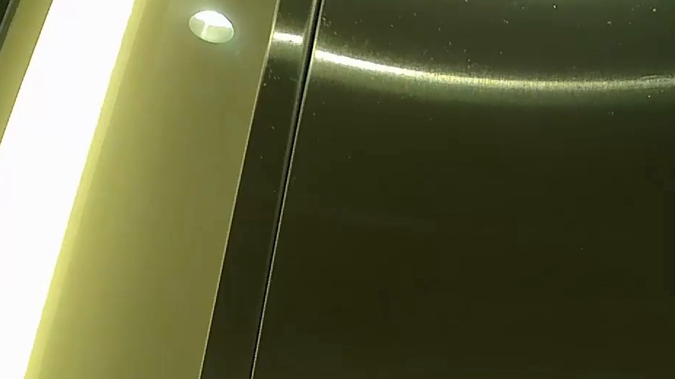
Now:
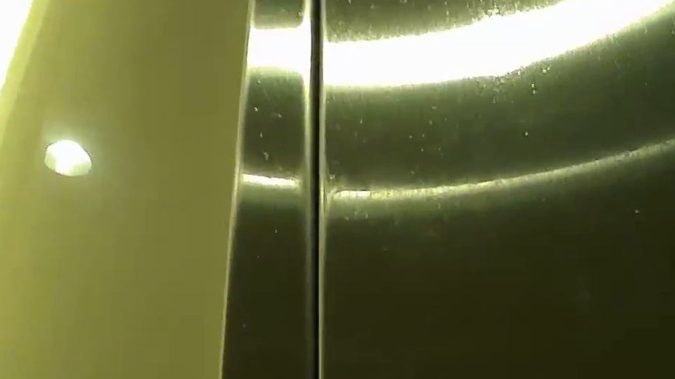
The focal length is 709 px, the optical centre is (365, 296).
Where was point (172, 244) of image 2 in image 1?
[204, 209]
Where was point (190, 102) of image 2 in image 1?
[228, 103]
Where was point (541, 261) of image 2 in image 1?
[385, 257]
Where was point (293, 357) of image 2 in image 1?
[254, 295]
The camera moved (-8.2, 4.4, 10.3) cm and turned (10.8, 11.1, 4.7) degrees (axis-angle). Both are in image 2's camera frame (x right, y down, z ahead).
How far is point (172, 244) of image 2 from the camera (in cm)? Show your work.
In image 1: (204, 209)
Lens distortion: small
Without the rotation = (204, 209) rotated by (-10.8, -11.1, -4.7) degrees = (50, 362)
Disparity in x = 50 − 172 = -122 px
Pixels from centre = 50 − 365 = -315 px
Depth = (focal length × move right − pixels from centre × move ahead) / disparity = (709 × (-8.2) − (-315) × 10.3) / (-122) = (-5813.8 − (-3244.5)) / (-122) = -2569.3 / (-122) = 21.1 cm
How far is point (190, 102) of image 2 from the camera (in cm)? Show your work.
In image 1: (228, 103)
Lens distortion: small
Without the rotation = (228, 103) rotated by (-10.8, -11.1, -4.7) degrees = (74, 252)
Disparity in y = 252 − 102 = 150 px
Pixels from centre = 252 − 296 = -44 px
Depth = (focal length × move down − pixels from centre × move ahead) / disparity = (709 × 4.4 − (-44) × 10.3) / 150 = (3119.6 − (-453.2)) / 150 = 3572.8 / 150 = 23.8 cm
